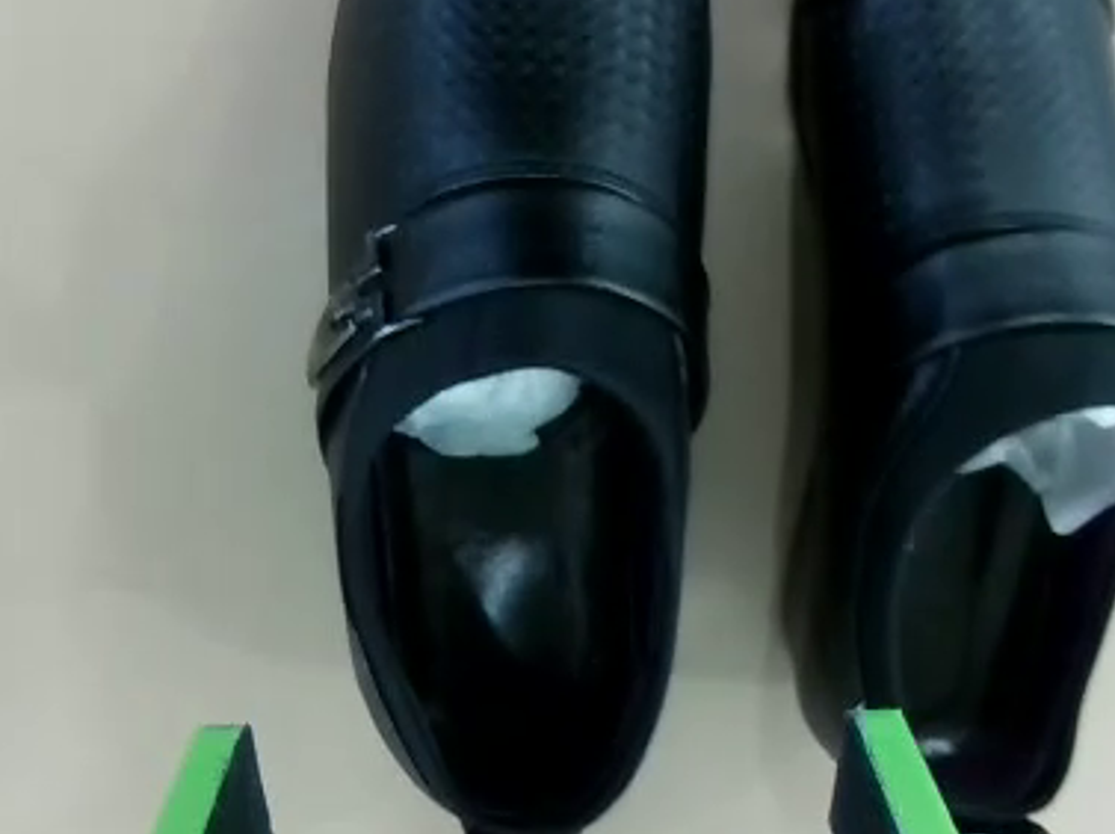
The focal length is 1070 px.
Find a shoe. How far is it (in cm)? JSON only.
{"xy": [513, 332], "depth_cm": 18.4}
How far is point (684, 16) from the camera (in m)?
0.211
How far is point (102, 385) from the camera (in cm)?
27.5
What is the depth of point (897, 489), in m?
0.201
